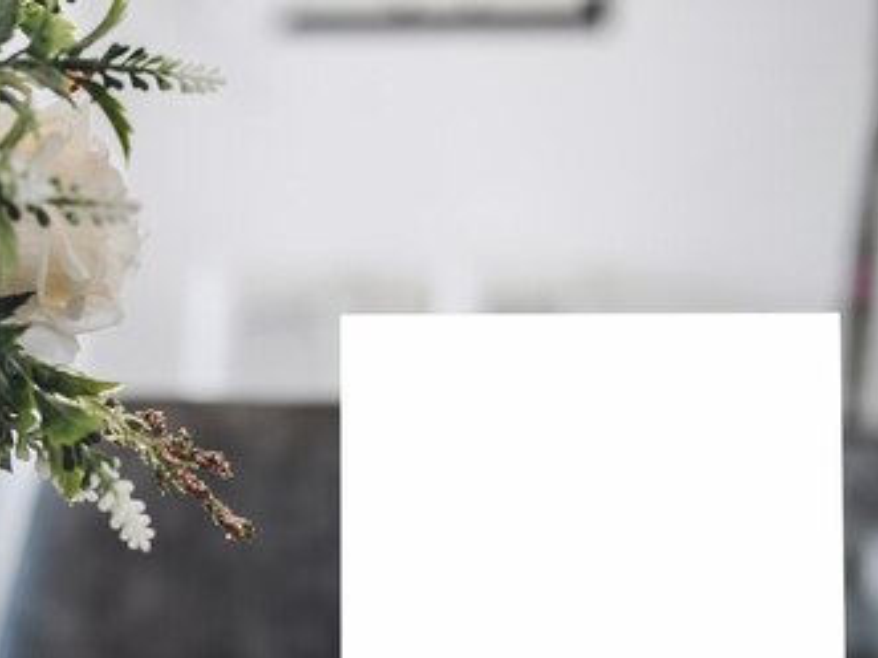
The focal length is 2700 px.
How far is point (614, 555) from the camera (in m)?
0.789
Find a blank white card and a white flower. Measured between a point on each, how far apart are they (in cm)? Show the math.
Blank white card: pixel (595, 646), depth ≈ 79.0 cm
White flower: pixel (59, 245), depth ≈ 75.2 cm
Offset across the image ≈ 19.1 cm
Depth offset = 79.0 - 75.2 = 3.8 cm
Straight-line distance = √(offset across the image² + depth offset²) = √(19.1² + 3.8²) = 19.5 cm
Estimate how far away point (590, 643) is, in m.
0.790
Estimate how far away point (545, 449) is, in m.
0.788
